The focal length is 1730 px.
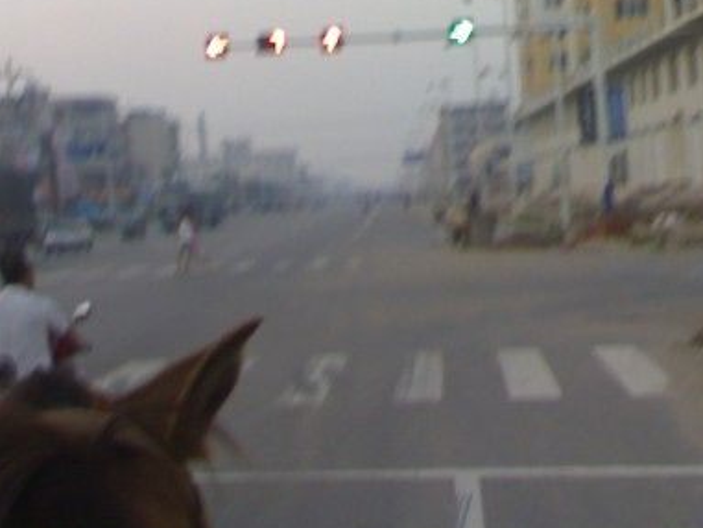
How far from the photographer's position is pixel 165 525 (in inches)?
75.1

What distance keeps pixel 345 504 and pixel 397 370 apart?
8211mm

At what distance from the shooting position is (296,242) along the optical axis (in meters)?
69.7

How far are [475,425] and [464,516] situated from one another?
164 inches

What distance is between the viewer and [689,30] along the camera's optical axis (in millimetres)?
68085

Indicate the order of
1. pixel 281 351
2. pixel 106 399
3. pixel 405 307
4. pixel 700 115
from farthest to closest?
1. pixel 700 115
2. pixel 405 307
3. pixel 281 351
4. pixel 106 399

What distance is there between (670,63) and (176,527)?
7490cm

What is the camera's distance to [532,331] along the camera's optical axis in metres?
23.5

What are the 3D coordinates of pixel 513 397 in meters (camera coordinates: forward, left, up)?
(16.55, -1.55, -1.28)

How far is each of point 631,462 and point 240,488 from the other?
2.86 m

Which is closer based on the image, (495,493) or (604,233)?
(495,493)

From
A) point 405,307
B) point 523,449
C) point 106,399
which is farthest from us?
point 405,307

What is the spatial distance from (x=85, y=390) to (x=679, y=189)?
61.6 m

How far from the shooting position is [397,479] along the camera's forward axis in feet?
39.5

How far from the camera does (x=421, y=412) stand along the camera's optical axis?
1564 cm

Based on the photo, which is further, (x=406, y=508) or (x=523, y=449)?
(x=523, y=449)

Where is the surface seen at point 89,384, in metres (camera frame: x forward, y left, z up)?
(2.52, 0.38, -0.18)

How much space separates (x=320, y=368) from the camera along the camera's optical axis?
64.6 ft

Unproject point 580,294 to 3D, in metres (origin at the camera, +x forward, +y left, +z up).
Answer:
(30.00, -3.94, -0.53)

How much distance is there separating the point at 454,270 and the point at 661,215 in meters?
15.0

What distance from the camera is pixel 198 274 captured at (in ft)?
144

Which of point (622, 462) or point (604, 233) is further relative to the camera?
point (604, 233)

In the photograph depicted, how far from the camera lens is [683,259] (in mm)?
39718
